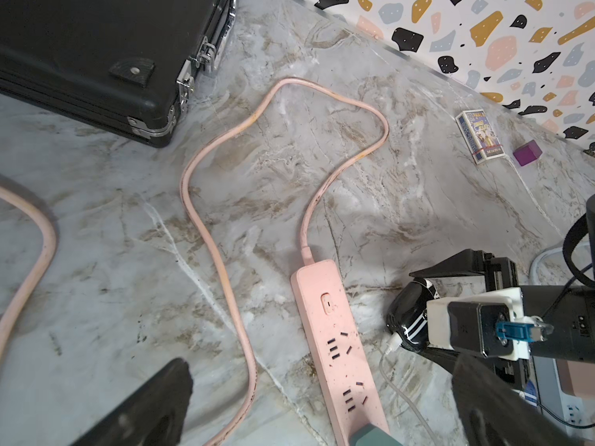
Should the camera pan left to bring the case @ 93,45 to the centre of the shot? Format: JSON -> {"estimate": "yes"}
Which side of the case @ 93,45 would you tap to send it away from the middle of the picture, right or left? Format: JSON -> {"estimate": "right"}
